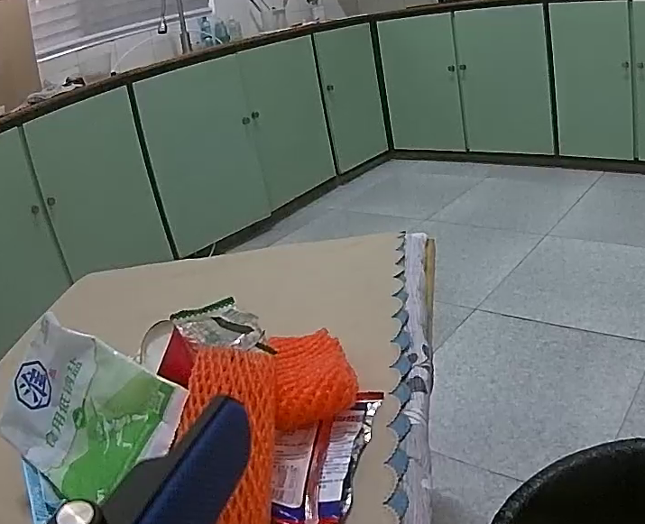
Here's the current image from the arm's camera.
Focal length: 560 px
Say the depth of pixel (x=335, y=26).
1: 2.43 metres
2: 4.81 metres
3: 1.73 metres
4: 3.42 metres
1: 2.43 metres

Compare the depth of pixel (x=368, y=60) and pixel (x=629, y=376). Which is farther?
1: pixel (x=629, y=376)
2: pixel (x=368, y=60)
2: pixel (x=368, y=60)

Is pixel (x=488, y=159) set back farther from the camera than pixel (x=299, y=9)?
1: No
2: Yes
1: No

